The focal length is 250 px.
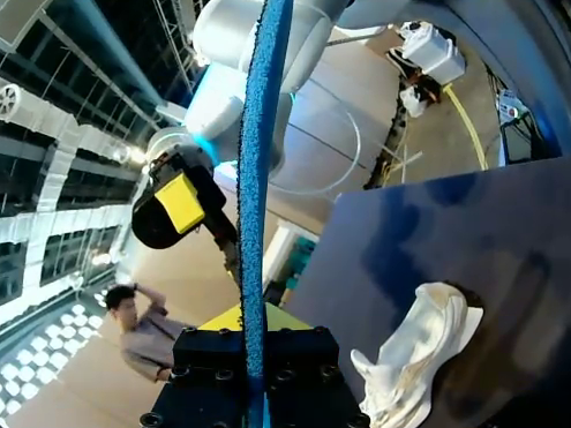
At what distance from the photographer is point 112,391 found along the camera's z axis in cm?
127.1

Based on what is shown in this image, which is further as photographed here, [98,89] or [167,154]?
[98,89]

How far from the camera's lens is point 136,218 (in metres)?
0.234

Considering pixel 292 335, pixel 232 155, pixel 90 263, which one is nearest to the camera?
pixel 292 335

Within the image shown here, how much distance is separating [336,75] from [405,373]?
2.572m

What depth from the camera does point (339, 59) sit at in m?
2.211

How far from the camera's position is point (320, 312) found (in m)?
0.726

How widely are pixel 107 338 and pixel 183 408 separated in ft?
8.659

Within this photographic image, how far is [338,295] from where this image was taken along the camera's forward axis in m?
0.679

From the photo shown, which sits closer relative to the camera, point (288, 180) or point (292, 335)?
point (292, 335)

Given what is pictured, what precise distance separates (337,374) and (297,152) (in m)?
2.174

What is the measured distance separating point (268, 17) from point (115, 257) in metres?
7.741

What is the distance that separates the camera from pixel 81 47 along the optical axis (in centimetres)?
234.2

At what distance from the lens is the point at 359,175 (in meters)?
2.330

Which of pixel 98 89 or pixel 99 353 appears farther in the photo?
pixel 98 89

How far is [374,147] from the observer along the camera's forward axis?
7.608 ft

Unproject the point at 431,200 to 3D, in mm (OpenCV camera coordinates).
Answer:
(341, -30, 492)

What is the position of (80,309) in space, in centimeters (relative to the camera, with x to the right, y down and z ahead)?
(-549.3, 269.9, 450.9)

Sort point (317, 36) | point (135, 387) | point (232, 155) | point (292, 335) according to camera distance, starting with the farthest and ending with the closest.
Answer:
point (135, 387) > point (232, 155) > point (317, 36) > point (292, 335)

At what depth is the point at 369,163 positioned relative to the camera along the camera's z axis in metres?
2.320

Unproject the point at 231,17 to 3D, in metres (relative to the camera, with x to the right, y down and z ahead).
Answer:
(-0.062, -0.257, 0.237)

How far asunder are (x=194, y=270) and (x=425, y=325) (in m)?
2.359

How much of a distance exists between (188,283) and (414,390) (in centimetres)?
244.5
